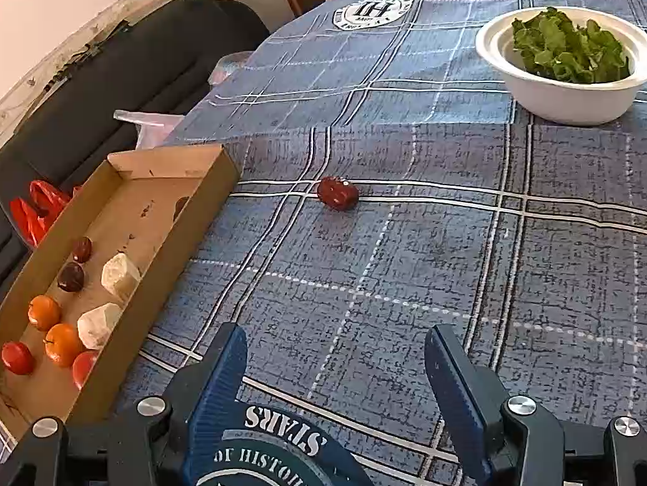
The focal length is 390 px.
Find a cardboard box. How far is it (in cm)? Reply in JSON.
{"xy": [123, 209], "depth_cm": 37.7}
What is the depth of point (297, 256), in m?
0.252
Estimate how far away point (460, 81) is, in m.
0.322
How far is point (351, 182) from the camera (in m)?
0.281
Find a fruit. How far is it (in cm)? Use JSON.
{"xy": [64, 344], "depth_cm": 23.7}
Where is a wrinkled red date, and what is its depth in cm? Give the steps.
Location: (335, 192)
Edge pixels: (318, 183), (355, 202)
Size in pixels = sqrt((355 - 318)^2 + (202 - 183)^2) = 42 px
Actual size ≈ 3.0 cm
Distance = focal length * actual size / size in pixels = 390 * 3.0 / 42 = 27.9 cm
